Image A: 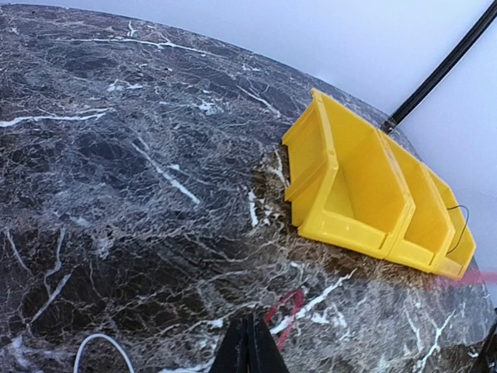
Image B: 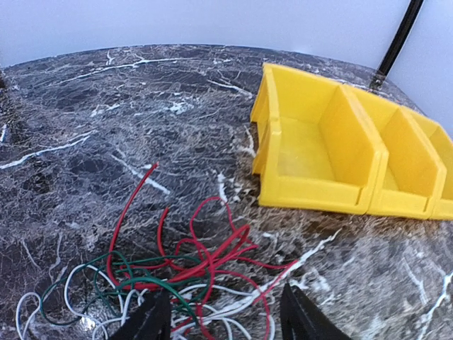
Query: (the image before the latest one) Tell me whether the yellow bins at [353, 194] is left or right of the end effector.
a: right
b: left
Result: a
